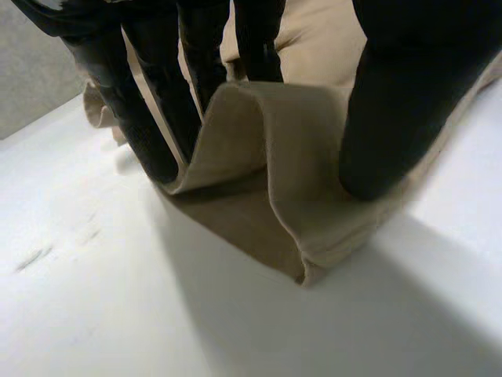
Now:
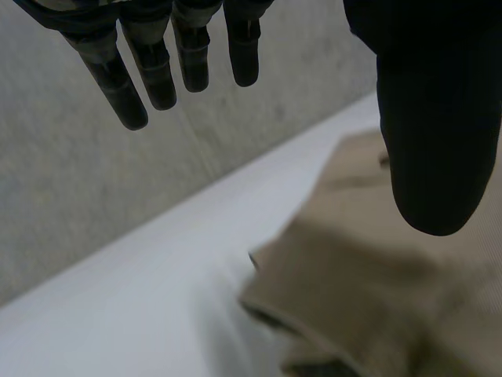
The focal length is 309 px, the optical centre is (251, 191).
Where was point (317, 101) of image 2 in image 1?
out of view
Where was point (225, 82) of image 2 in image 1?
out of view
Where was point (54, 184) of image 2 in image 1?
[14, 22]
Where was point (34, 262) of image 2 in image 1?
[10, 106]
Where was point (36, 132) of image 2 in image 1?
out of view
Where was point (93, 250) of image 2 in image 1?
[68, 97]
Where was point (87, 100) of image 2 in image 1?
out of view
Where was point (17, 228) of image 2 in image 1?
out of view
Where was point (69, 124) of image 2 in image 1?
out of view
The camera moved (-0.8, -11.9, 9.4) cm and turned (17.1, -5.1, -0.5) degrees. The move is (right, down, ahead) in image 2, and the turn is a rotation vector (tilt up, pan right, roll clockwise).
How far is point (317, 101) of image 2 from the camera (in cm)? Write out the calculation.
In image 1: out of view, so can't triangulate
Estimated depth ~ 75.8 cm
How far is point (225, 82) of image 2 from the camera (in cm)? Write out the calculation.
In image 1: out of view, so can't triangulate
Estimated depth ~ 66.8 cm
